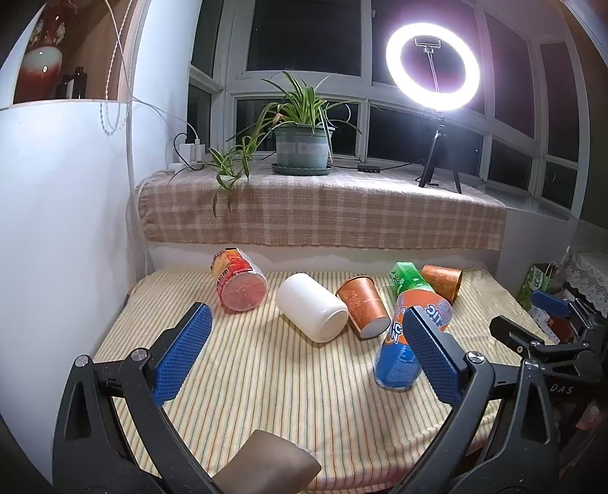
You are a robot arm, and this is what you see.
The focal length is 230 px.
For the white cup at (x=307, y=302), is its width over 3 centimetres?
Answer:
Yes.
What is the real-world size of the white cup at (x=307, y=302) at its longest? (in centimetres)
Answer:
11.5 centimetres.
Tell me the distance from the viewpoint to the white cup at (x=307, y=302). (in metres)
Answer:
0.318 metres.
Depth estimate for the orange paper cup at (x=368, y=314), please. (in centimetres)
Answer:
31.8 centimetres.
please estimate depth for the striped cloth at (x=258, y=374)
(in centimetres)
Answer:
26.9 centimetres.
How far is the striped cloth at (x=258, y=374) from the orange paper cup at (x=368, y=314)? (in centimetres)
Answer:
17.5 centimetres.
